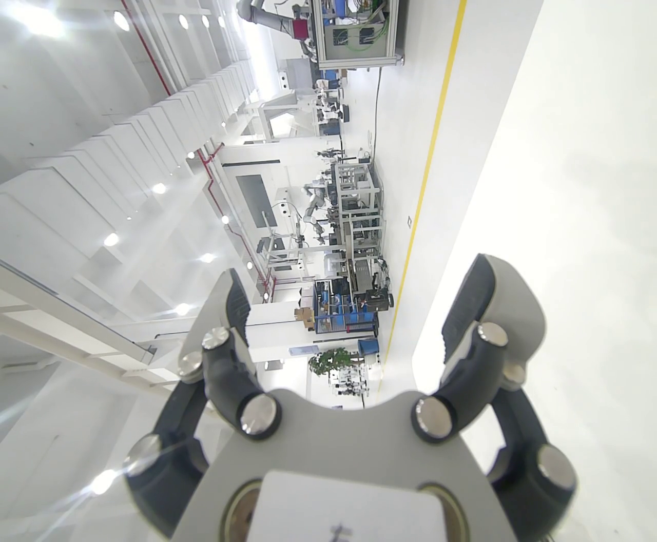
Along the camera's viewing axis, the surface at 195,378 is 7.6 cm out.
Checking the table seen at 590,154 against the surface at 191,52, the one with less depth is the table seen at 590,154.
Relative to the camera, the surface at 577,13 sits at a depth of 19.1 cm.
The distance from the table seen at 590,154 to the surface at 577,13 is 12.0 cm.
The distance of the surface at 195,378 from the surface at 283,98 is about 686.7 cm.
